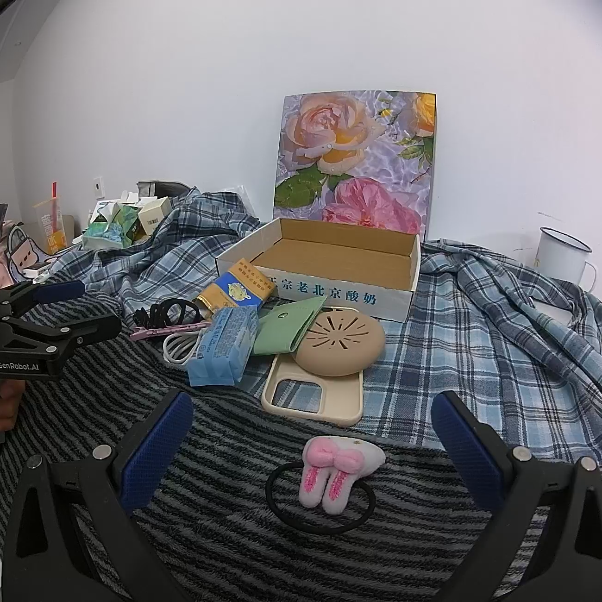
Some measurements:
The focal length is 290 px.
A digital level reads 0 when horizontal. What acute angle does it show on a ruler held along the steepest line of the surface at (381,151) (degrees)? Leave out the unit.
79
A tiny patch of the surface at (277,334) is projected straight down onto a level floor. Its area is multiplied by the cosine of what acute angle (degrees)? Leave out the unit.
21
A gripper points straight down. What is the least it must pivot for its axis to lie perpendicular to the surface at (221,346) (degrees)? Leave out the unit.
12
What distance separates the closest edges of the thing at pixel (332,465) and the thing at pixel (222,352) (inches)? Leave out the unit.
3.0
